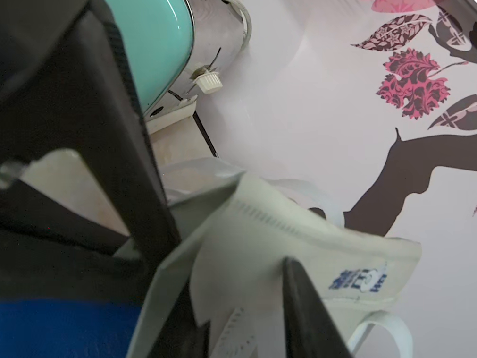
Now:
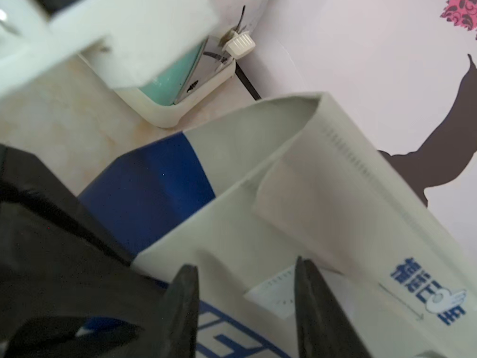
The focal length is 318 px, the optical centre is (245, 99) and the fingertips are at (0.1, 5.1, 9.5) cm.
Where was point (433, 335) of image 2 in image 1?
[368, 301]
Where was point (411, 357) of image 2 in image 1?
[357, 325]
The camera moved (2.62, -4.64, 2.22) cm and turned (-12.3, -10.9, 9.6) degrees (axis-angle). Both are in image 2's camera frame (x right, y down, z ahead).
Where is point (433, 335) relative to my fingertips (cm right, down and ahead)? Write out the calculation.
Same point in image 1: (368, 301)
Lens distortion: small
Corrected for the turn = (368, 301) rotated by (12.3, 10.9, -9.6) degrees = (454, 203)
Parallax in y = 203 - 335 = -132 px
Pixels from centre = 203 - 99 = 104 px
Depth = (focal length * move down - pixels from centre * move ahead) / parallax = (318 * (-4.64) - 104 * 2.22) / (-132) = (-1475.52 - 230.88) / (-132) = -1706.4 / (-132) = 12.9 cm
Right of the camera ~ 7.6 cm
Down from the camera ~ 8.9 cm
From the fingertips = (right, down, depth) - fingertips = (7.6, 8.9, 12.9) - (0.1, 5.1, 9.5) = (7.5, 3.8, 3.4) cm
Between the fingers? no
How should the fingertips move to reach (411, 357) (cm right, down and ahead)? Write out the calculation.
Same point in image 1: (357, 325)
Lens distortion: small
Corrected for the turn = (357, 325) rotated by (12.3, 10.9, -9.6) degrees = (444, 225)
Parallax in y = 225 - 357 = -132 px
Pixels from centre = 225 - 99 = 126 px
Depth = (focal length * move down - pixels from centre * move ahead) / parallax = (318 * (-4.64) - 126 * 2.22) / (-132) = (-1475.52 - 279.72) / (-132) = -1755.24 / (-132) = 13.3 cm
Right of the camera ~ 7.0 cm
Down from the camera ~ 10.1 cm
From the fingertips = (right, down, depth) - fingertips = (7.0, 10.1, 13.3) - (0.1, 5.1, 9.5) = (6.9, 5.0, 3.8) cm
Between the fingers? no
